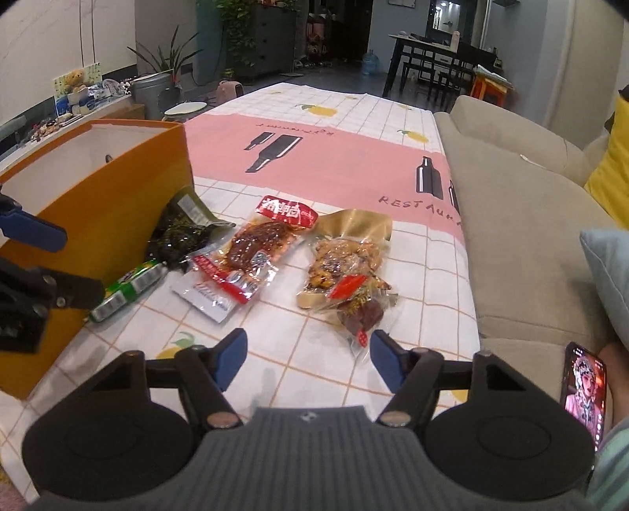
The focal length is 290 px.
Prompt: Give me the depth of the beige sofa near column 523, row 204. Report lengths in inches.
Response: Depth: 16.4in.

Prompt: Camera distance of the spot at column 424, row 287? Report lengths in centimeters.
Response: The spot at column 424, row 287 sits about 26.0cm away.

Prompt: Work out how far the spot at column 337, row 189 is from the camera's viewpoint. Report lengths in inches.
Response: Approximately 14.8in.

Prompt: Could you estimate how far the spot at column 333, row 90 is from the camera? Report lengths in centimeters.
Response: Depth: 269.1cm.

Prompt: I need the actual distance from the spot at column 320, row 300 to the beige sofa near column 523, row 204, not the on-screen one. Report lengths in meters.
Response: The distance is about 0.432m.

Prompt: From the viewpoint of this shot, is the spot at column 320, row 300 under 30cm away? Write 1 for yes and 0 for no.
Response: 1

